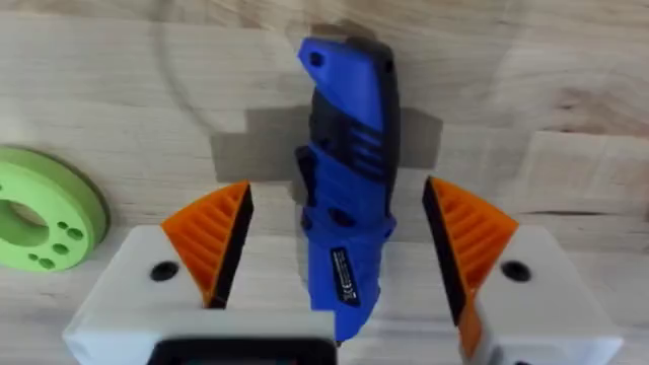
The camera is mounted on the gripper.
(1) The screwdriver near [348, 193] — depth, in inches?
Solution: It's 8 inches away.
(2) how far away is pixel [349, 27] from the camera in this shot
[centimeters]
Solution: Approximately 19 centimeters.
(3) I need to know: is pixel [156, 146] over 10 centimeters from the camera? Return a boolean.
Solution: True
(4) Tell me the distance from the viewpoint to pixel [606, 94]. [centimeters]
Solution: 21 centimeters, roughly.
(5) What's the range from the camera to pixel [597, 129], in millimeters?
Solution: Somewhere near 218 millimeters.
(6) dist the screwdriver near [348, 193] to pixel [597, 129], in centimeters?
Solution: They're about 15 centimeters apart.
